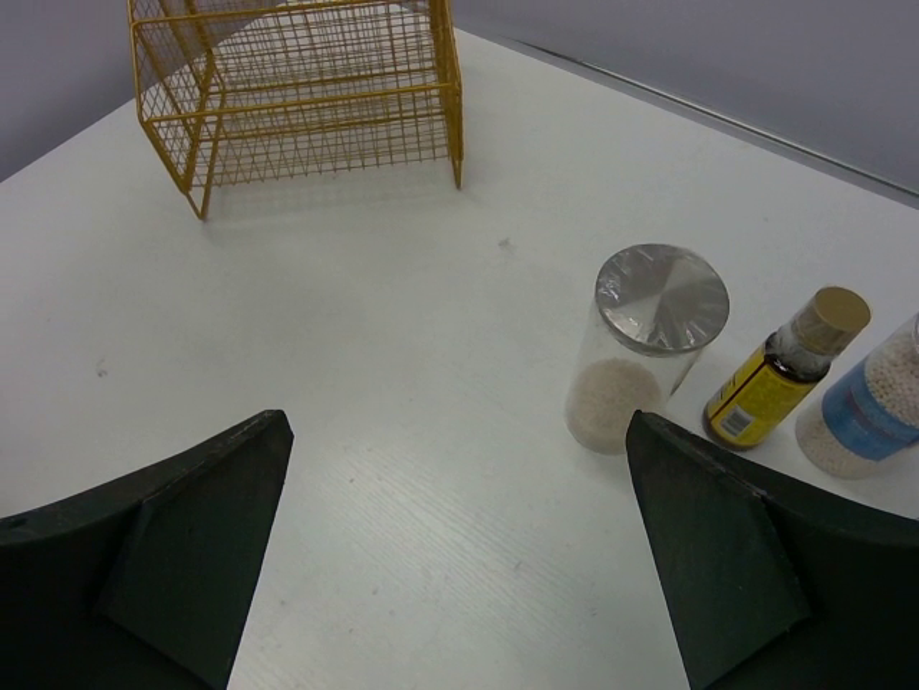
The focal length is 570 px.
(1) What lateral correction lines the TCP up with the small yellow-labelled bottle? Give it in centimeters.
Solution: 18.6 right
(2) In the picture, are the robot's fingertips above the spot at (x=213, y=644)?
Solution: yes
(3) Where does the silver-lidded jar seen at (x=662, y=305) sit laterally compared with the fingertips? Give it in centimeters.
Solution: 10.5 right
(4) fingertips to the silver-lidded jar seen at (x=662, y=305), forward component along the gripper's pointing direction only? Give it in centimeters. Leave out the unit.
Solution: 12.1
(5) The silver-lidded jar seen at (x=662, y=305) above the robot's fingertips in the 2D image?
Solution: yes
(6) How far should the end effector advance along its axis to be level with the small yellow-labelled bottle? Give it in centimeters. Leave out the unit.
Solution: 11.5
